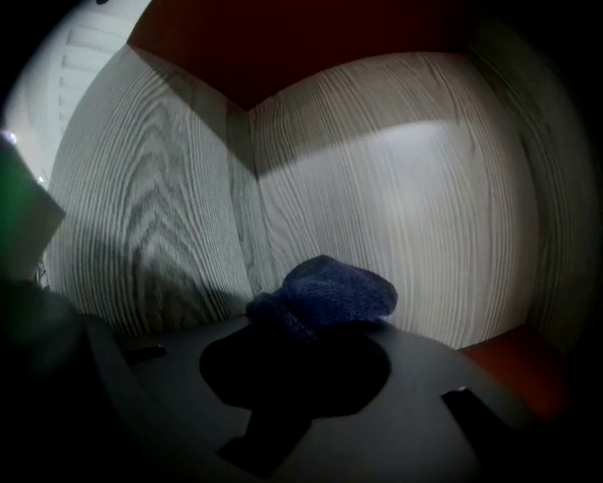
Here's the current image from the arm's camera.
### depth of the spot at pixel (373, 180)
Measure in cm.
Its depth is about 9 centimeters.

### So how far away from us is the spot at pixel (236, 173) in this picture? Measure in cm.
Looks like 10 centimeters.

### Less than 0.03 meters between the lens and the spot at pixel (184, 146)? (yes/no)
No.

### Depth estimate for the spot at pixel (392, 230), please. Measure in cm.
It's about 9 centimeters away.

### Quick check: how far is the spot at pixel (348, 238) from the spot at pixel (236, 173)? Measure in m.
It's about 0.10 meters.

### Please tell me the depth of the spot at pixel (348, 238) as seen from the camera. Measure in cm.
Roughly 10 centimeters.

